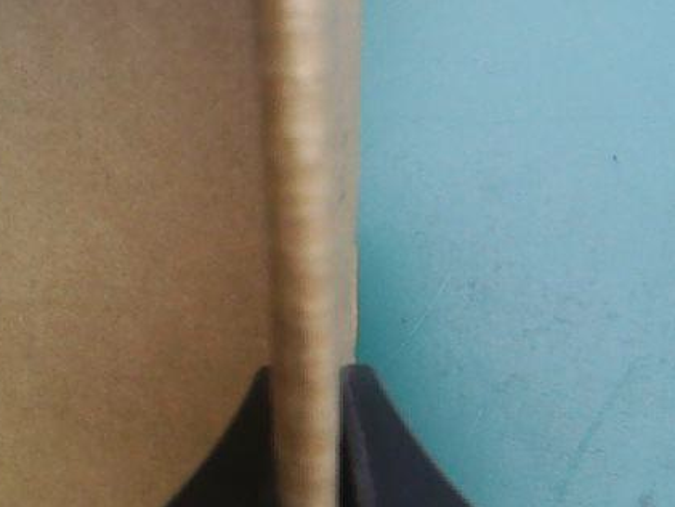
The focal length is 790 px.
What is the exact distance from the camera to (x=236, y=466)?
8.9 centimetres

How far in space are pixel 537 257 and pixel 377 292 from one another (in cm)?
7.2

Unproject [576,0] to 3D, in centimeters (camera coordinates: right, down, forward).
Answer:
(11.2, -11.8, 37.3)

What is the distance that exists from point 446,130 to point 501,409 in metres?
0.127

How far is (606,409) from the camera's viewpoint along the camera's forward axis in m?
0.338

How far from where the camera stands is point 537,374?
343 mm

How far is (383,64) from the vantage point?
1.233 ft

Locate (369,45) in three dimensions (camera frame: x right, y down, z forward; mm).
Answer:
(15, -100, 378)

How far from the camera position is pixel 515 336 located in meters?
0.347

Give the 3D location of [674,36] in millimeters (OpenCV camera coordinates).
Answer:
(153, -99, 365)

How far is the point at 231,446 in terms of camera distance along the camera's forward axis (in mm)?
94

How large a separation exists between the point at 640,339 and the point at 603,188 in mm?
67

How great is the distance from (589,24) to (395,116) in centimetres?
9.9

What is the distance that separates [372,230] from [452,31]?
0.340 feet

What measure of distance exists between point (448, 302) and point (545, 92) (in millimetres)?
107

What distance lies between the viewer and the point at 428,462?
91mm

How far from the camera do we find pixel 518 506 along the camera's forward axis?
33.5cm

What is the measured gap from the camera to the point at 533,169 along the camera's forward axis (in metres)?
0.360
